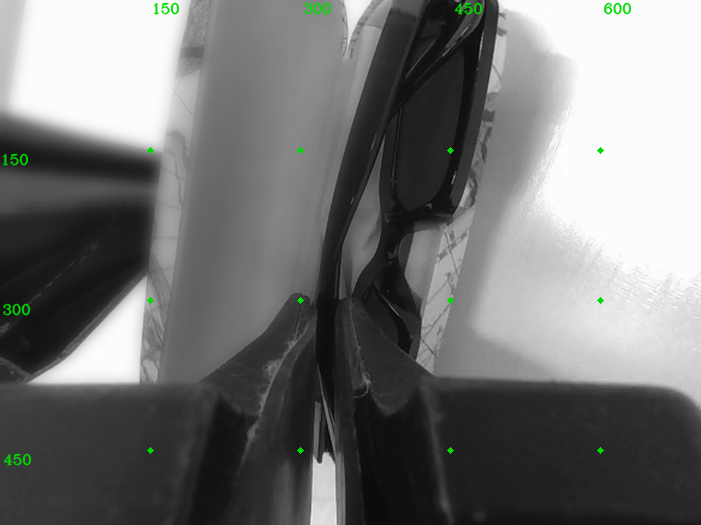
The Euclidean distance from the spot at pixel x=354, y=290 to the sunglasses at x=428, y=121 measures 0.052 m.
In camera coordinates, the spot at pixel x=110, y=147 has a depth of 0.154 m.
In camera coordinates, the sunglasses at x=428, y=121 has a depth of 0.128 m.
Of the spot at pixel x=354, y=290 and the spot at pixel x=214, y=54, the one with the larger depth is the spot at pixel x=354, y=290.
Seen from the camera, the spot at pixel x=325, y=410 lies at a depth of 0.129 m.
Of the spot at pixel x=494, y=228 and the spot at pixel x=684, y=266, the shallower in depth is the spot at pixel x=684, y=266.
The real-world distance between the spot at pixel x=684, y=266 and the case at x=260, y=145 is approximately 0.115 m.
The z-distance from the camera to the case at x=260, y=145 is 0.134 m.
